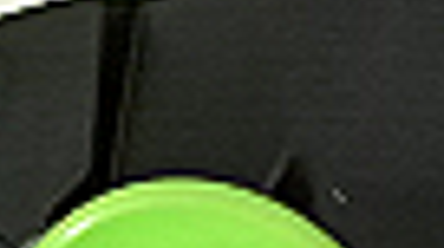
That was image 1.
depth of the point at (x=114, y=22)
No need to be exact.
0.62 metres
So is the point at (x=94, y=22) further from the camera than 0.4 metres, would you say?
yes
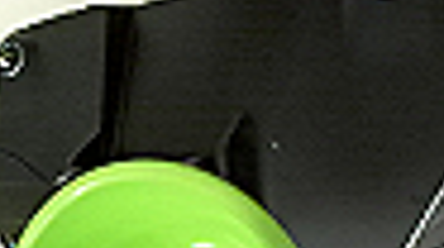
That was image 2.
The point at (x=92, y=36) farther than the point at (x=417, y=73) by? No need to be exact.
0.20 metres
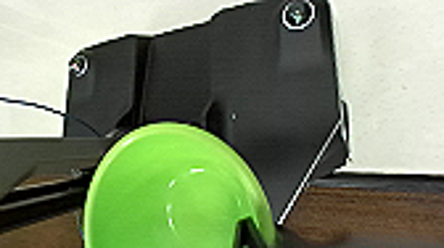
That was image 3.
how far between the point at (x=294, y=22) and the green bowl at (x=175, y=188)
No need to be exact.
0.37 metres
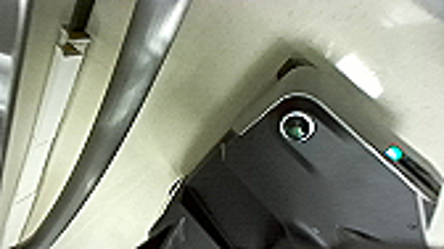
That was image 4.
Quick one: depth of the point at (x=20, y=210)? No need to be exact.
1.40 metres
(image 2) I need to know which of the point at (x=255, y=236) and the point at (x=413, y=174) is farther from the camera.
the point at (x=413, y=174)
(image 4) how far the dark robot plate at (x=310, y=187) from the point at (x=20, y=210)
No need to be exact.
1.71 metres
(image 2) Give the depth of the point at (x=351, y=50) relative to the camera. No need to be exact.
0.44 metres
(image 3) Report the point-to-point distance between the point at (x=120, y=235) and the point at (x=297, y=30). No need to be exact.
0.41 metres
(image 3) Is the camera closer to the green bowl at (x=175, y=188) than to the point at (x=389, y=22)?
yes
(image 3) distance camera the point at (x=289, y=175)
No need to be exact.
0.38 metres
